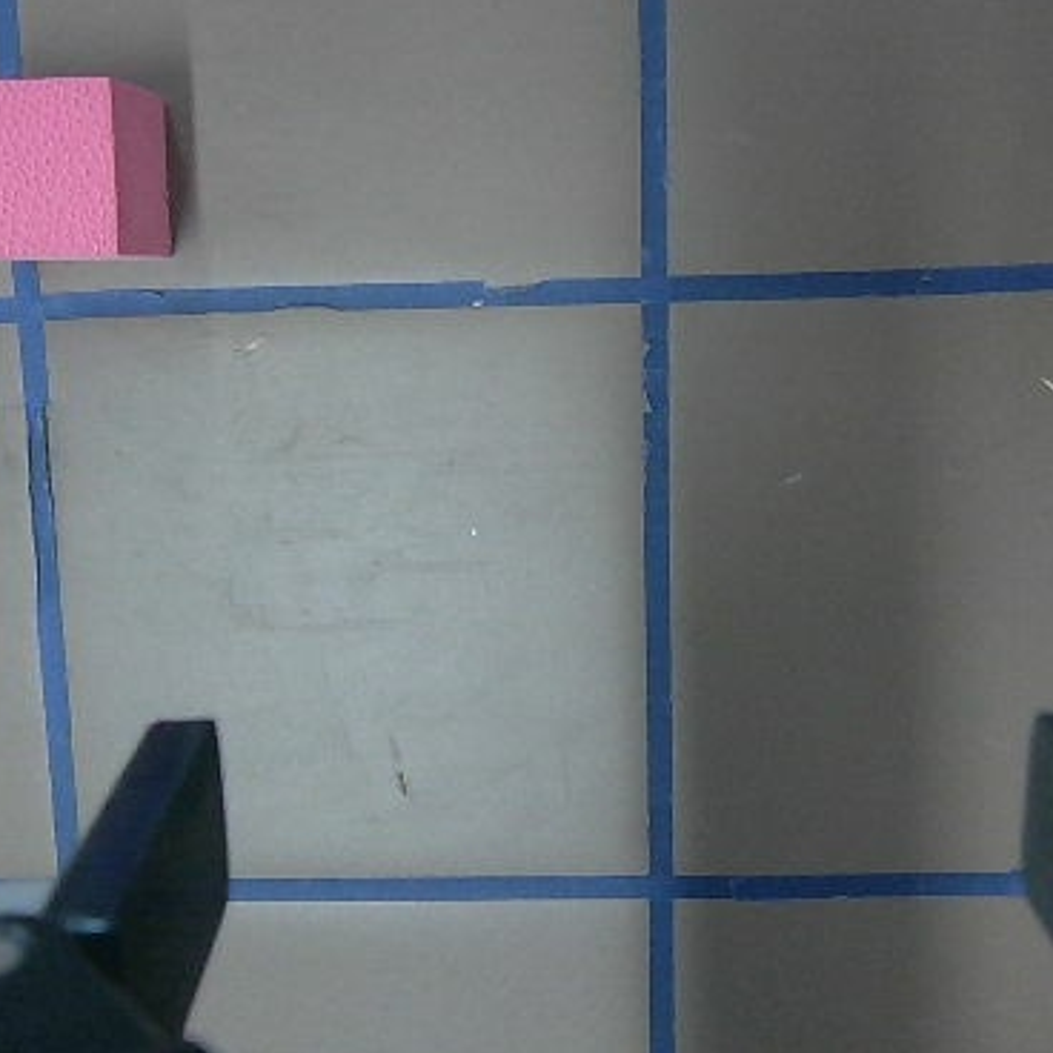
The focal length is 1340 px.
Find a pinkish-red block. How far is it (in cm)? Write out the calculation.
Location: (50, 161)
Opposite edges: (50, 78), (55, 258)
Apparent size = √((55 − 50)² + (258 − 78)²) = 180 px
Physical size ≈ 5.9 cm
Depth = focal length × physical size ÷ apparent size = 1340 × 5.9 ÷ 180 = 43.9 cm
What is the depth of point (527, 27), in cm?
49.0
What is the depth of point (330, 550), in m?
0.521
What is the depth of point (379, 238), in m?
0.503
